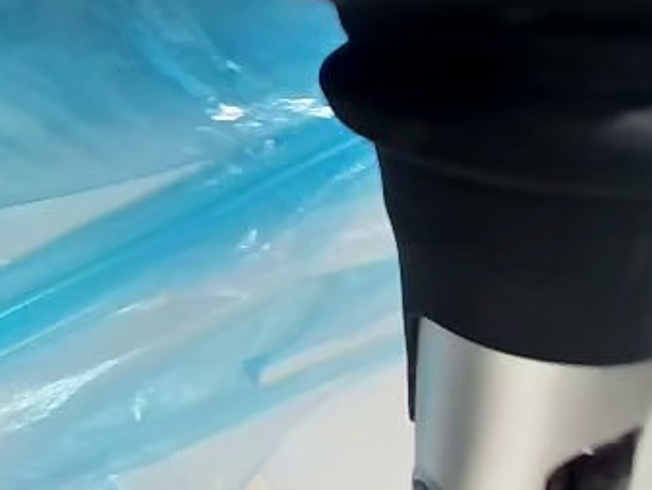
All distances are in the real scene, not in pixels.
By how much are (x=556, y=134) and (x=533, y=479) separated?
0.069 metres

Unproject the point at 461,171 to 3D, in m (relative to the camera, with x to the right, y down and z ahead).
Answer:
(0.018, -0.010, 0.080)

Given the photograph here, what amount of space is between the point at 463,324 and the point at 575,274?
2.0 centimetres

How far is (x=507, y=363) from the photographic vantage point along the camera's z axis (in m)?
0.098

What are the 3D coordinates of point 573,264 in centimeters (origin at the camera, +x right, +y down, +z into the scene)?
(3.3, 0.2, 8.4)

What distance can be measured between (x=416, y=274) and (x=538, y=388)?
0.025 m

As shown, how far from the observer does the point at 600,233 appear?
0.263 feet

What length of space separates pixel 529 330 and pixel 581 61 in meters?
0.043

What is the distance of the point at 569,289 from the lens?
87mm

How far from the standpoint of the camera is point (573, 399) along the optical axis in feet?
0.329

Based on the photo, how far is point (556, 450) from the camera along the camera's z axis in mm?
108

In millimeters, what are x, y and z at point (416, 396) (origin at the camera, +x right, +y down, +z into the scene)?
(17, 28, 117)

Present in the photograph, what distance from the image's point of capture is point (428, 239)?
0.305 feet

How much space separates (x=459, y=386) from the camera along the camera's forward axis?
0.106 metres

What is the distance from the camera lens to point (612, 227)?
79 mm

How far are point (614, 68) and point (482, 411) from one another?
0.063 meters

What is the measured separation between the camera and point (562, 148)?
2.74 inches
